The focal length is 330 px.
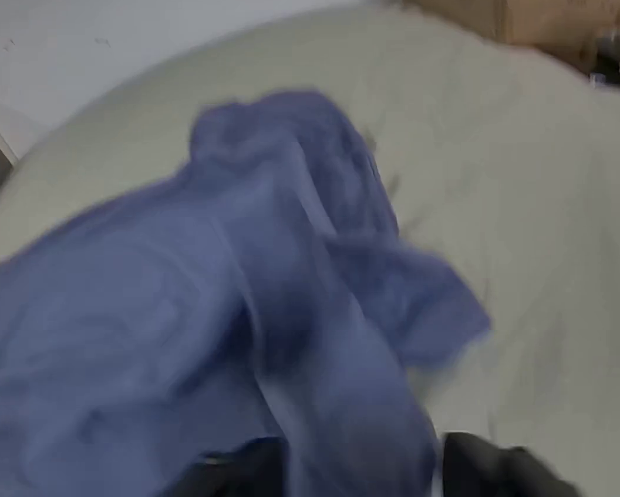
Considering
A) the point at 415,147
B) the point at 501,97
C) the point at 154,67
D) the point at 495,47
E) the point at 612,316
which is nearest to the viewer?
the point at 612,316

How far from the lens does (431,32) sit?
499 mm

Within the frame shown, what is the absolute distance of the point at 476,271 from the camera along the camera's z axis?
19.0 centimetres

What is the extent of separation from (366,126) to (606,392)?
0.295m

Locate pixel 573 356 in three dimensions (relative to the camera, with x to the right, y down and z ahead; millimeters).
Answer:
(147, 57, 140)

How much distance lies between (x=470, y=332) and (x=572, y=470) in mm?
97

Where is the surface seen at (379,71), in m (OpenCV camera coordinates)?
(0.082, -0.235, 0.398)

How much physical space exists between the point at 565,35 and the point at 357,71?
1.331 feet

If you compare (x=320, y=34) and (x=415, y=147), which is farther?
(x=320, y=34)

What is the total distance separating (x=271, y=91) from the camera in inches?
16.54

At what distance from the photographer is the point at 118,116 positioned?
0.582 metres

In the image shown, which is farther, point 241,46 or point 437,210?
point 241,46

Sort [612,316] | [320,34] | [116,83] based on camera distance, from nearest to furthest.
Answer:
[612,316] < [320,34] < [116,83]

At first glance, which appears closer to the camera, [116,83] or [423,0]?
[423,0]

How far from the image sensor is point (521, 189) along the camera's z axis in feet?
0.732

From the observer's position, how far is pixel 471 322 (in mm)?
174

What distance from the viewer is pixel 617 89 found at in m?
0.306

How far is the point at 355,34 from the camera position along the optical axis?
537 mm

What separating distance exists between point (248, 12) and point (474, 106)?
2.838ft

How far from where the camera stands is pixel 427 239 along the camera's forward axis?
0.213 metres

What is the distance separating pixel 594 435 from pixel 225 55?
2.632 ft

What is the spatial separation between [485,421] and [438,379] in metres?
0.037

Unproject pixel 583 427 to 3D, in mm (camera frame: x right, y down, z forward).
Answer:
(140, 90, 115)
